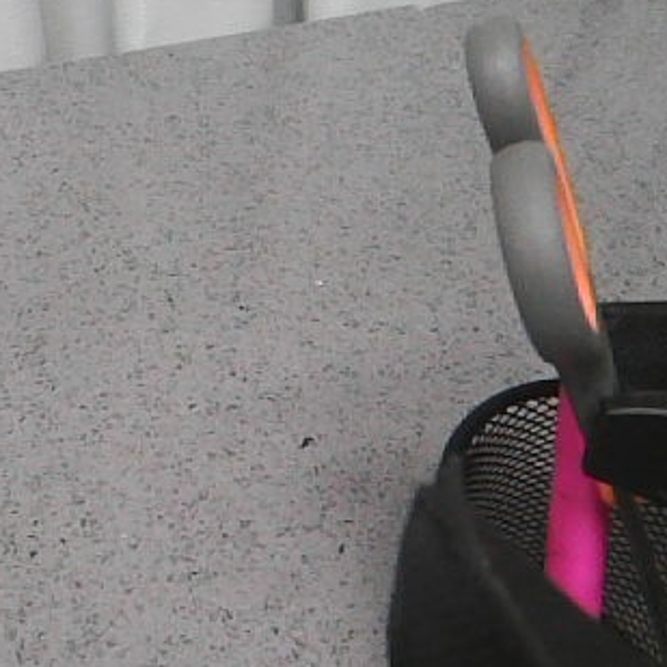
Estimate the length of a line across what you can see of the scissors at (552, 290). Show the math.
Physical size ≈ 12.6 cm
Edge pixels: (509, 17), (602, 601)
Apparent size = √((602 - 509)² + (601 - 17)²) = 591 px
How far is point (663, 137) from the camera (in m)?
0.544
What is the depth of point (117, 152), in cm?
50.8
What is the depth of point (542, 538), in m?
0.289
